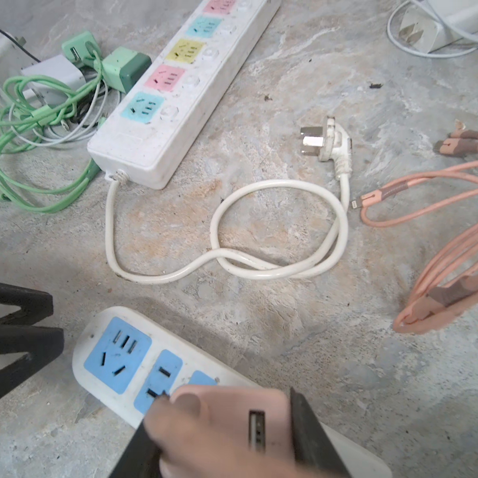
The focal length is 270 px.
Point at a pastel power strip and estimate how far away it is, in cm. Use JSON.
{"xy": [143, 140], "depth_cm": 23.9}
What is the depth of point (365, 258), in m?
0.199
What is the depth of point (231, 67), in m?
0.285
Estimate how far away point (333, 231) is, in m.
0.203
